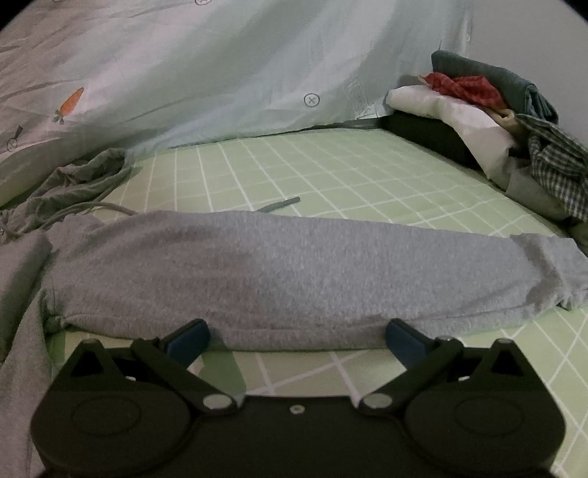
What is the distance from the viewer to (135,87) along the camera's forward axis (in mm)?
311

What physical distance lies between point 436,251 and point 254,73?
409mm

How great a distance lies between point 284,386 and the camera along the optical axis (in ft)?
0.416

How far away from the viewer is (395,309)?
16.3 cm

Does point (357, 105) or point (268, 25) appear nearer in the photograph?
point (268, 25)

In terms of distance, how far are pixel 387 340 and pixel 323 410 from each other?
0.084 metres

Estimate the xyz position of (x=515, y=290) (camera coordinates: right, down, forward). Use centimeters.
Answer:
(17.5, 3.0, 17.1)

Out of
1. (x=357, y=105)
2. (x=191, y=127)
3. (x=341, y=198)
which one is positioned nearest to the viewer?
(x=341, y=198)

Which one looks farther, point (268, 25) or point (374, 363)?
point (268, 25)

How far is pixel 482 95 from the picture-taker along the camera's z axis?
0.989ft

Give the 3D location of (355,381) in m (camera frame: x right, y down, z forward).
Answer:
(0.029, 0.066, 0.129)

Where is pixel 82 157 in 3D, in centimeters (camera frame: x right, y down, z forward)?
(-37.4, -16.6, 33.8)

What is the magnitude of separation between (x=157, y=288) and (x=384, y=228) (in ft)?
0.621

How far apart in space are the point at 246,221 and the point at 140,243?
95 mm

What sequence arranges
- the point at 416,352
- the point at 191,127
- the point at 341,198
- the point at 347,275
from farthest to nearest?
the point at 191,127 → the point at 341,198 → the point at 347,275 → the point at 416,352

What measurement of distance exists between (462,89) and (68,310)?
561 millimetres

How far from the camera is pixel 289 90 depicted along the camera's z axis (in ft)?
1.428

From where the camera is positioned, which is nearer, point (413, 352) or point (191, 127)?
point (413, 352)

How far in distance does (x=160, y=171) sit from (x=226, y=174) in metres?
0.117

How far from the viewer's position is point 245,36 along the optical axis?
339 millimetres

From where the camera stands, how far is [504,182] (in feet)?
1.030

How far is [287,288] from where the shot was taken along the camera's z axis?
0.177 m

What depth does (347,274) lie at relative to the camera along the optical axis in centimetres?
18.9
